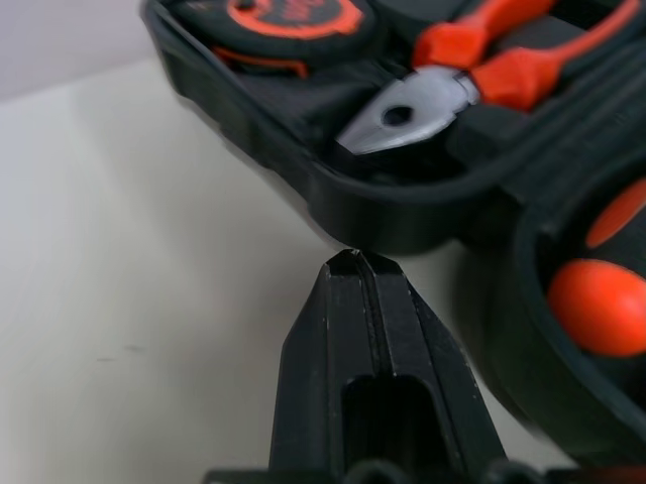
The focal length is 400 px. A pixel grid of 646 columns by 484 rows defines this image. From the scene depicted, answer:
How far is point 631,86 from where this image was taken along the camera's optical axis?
0.355 ft

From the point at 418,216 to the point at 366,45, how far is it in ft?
0.256

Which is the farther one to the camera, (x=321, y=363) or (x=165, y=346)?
(x=165, y=346)

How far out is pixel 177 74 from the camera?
4.91 inches

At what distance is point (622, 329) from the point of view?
0.236 ft

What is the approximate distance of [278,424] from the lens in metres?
0.055

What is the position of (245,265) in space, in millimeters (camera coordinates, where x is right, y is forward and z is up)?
(-20, 105, -6)

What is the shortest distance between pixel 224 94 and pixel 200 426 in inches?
3.20

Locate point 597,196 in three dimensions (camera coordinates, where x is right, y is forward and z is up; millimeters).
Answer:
(63, 90, 11)

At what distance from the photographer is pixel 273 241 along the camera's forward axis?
0.110m

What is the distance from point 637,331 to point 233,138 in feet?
0.345

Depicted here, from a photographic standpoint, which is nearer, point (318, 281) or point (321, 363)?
point (321, 363)

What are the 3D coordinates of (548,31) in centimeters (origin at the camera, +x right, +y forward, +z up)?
(7.9, 13.7, 7.4)

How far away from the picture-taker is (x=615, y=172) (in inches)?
3.62

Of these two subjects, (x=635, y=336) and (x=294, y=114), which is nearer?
(x=635, y=336)

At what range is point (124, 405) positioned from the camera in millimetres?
83

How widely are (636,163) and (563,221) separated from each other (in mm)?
31

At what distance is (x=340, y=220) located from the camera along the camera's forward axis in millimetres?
89

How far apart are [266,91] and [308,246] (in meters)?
0.045

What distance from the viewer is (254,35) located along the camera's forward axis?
0.396 feet

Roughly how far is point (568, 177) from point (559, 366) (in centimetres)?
4.4
